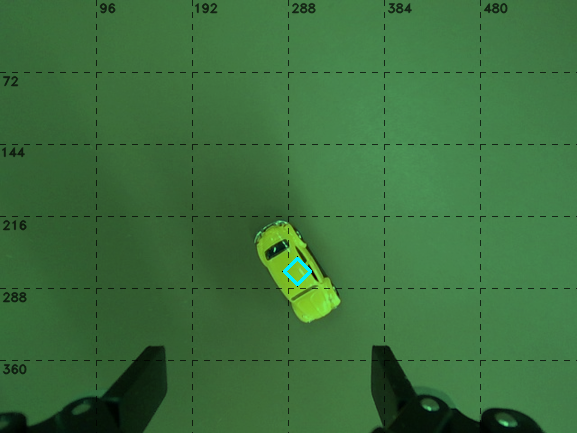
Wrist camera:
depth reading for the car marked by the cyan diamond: 0.331 meters
